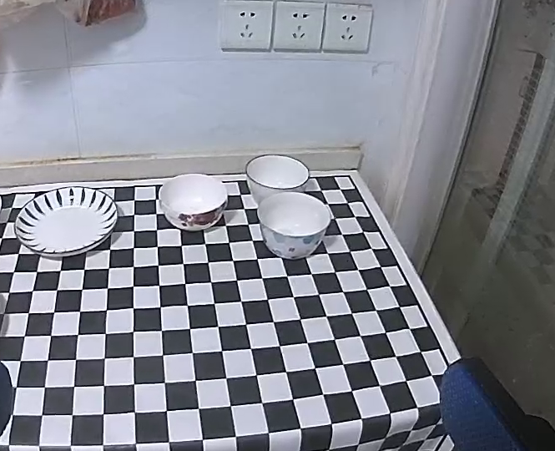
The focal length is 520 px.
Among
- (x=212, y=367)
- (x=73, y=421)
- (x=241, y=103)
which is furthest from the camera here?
(x=241, y=103)

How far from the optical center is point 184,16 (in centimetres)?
80.9

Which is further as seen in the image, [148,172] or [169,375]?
[148,172]

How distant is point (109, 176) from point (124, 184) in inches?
1.41

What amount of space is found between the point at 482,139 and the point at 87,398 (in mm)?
713

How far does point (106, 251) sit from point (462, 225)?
2.030 feet

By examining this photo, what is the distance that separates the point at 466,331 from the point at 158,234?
1.899 feet

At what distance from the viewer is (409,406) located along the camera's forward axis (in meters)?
0.63

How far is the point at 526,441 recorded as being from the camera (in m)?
0.08

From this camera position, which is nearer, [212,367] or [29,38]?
[212,367]

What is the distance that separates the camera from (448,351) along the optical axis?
0.71 meters

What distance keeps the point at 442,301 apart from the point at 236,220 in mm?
430

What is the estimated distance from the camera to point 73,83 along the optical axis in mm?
843

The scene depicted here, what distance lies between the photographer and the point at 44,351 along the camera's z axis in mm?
640

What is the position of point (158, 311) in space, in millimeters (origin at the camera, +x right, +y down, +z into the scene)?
(-171, 125, 724)

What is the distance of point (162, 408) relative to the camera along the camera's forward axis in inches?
23.60

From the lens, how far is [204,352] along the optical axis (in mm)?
679

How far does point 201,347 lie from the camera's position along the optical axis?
68.3 cm

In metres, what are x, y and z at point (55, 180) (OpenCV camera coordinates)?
(-0.435, -0.087, 0.944)

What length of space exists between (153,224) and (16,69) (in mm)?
375

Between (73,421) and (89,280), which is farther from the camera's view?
(89,280)

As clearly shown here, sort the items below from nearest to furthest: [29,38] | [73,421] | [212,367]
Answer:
[73,421]
[212,367]
[29,38]

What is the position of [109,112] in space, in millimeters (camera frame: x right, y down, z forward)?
(-306, -208, 896)
